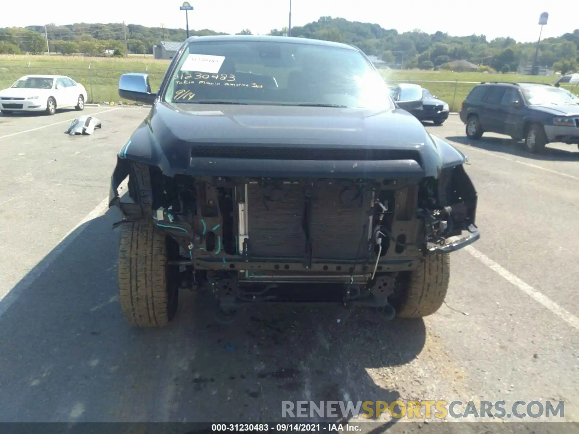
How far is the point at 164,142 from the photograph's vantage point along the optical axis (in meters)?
2.65

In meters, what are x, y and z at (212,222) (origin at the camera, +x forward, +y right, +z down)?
(2.73, -0.44, 0.03)

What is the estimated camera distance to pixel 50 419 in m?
2.60

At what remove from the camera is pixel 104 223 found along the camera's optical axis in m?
5.75

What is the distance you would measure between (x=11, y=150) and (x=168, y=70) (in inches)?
305

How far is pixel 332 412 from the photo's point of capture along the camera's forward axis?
9.03ft

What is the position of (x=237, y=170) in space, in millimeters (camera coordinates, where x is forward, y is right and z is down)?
(2436, -263, -235)

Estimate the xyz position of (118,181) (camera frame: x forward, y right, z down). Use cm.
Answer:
(304, -108, -22)

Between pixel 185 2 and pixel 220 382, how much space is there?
103 feet

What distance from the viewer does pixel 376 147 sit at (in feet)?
8.44

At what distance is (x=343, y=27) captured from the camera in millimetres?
32781

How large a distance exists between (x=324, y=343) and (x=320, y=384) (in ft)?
1.54

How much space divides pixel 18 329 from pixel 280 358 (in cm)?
189

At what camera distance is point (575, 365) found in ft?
10.7

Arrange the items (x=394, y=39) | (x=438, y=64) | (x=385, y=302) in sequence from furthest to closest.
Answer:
(x=438, y=64) > (x=394, y=39) > (x=385, y=302)

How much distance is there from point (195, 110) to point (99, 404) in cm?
188

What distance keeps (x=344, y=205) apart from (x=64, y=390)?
195cm

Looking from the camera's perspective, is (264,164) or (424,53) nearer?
(264,164)

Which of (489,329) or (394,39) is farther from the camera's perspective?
(394,39)

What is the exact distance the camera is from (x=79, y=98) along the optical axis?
1950 centimetres

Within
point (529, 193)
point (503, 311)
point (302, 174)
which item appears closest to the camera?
point (302, 174)

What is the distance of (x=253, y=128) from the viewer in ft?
8.94
